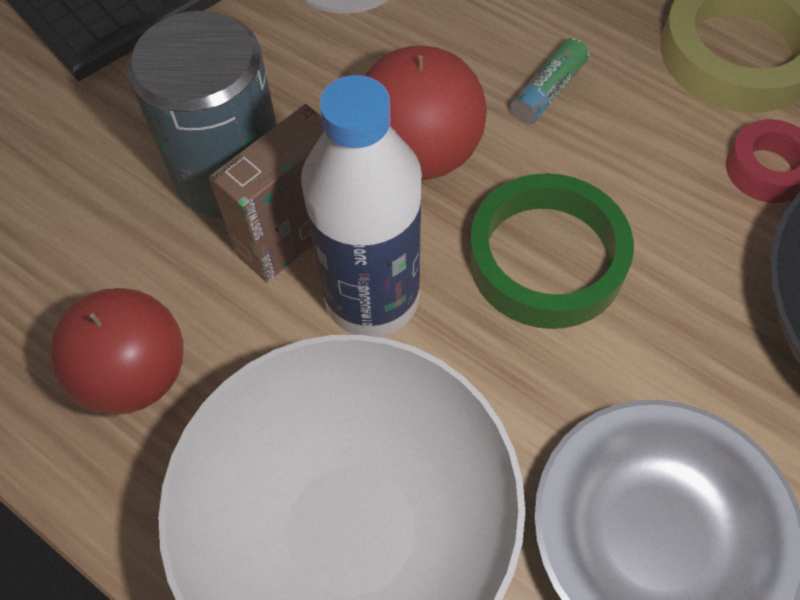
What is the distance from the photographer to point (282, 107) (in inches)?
22.85

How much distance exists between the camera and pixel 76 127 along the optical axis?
1.884 ft

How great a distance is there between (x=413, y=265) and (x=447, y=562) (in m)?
0.15

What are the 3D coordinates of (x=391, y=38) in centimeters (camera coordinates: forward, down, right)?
(61.0, -19.2, -0.6)

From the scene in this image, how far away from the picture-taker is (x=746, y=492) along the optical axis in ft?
1.43

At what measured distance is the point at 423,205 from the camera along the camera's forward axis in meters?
0.54

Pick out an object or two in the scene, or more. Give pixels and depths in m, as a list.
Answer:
- can [200, 97]: 0.441 m
- box [269, 194]: 0.452 m

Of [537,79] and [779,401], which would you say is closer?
[779,401]

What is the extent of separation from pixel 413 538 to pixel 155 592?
0.14 metres

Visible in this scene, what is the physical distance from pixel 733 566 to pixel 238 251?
1.076ft

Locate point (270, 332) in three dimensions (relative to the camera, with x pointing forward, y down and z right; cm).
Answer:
(49.7, 1.9, -7.7)

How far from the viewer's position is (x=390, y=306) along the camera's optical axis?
0.47m

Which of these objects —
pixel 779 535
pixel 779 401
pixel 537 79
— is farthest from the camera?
pixel 537 79

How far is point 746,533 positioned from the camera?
1.408ft

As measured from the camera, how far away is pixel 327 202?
0.39 meters

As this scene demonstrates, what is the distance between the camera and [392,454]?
45.3 cm

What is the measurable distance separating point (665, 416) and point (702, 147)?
0.687 feet

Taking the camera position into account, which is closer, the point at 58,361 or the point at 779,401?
the point at 58,361
